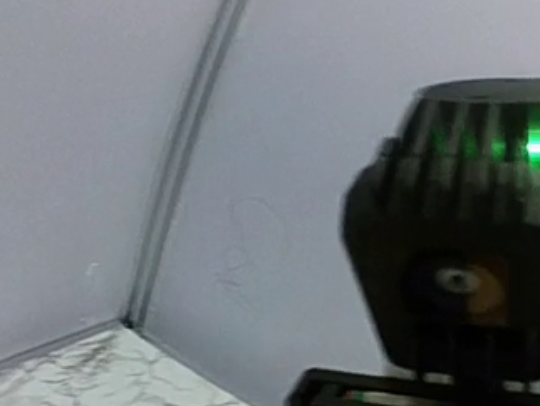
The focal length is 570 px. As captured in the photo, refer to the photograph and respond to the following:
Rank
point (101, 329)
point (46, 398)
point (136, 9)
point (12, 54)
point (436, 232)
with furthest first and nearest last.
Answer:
point (101, 329), point (136, 9), point (46, 398), point (12, 54), point (436, 232)

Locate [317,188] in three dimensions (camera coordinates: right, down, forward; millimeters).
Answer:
(62, -18, 735)

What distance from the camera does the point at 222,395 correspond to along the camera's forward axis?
72.8cm

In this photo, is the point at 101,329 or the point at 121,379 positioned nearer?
the point at 121,379

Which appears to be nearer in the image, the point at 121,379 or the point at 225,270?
the point at 121,379

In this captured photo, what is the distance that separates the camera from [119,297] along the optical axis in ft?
2.79

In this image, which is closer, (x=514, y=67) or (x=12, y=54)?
(x=12, y=54)

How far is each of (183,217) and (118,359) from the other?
0.23 m

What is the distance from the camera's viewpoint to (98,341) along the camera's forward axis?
2.488 feet

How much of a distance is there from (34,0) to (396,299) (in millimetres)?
551

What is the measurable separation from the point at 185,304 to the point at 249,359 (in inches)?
5.18

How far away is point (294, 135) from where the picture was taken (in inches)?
29.50

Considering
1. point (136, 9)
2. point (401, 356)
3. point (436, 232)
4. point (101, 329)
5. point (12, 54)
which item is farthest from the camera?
point (101, 329)

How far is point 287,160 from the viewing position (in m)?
0.76

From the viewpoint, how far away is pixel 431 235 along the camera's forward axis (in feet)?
0.28

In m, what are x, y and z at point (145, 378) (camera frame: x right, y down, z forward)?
(-0.169, 0.223, 0.710)

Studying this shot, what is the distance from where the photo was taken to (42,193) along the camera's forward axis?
2.111 feet

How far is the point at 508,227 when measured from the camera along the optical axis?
77 mm

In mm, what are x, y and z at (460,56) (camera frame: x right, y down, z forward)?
(220, -180, 637)

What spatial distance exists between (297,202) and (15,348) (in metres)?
0.42

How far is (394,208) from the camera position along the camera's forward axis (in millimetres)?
85

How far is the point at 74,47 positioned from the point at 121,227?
0.28 metres

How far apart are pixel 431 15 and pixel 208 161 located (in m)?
0.37
